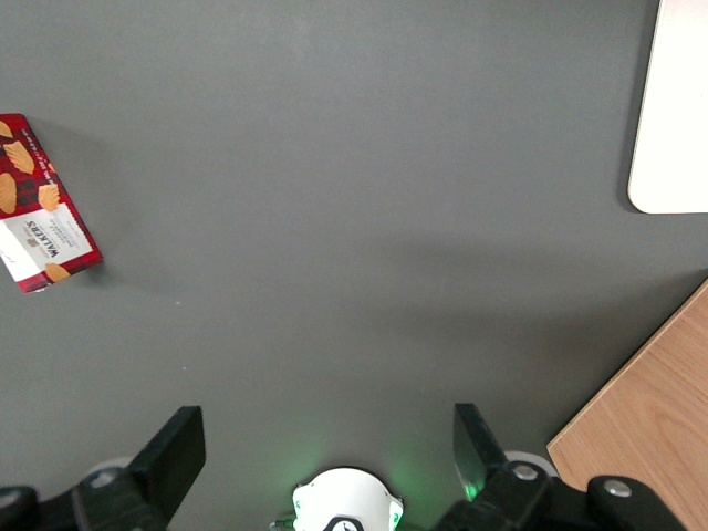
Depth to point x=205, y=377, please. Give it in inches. About 26.6 inches.
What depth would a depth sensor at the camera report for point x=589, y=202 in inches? Looks like 21.4 inches.
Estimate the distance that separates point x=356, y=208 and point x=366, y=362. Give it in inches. ~9.2 inches
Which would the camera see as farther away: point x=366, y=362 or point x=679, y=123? Point x=366, y=362 sits farther back.
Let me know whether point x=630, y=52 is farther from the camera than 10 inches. yes
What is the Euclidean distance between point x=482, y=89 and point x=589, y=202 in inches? Best guess: 7.8 inches.
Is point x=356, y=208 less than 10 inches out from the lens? no
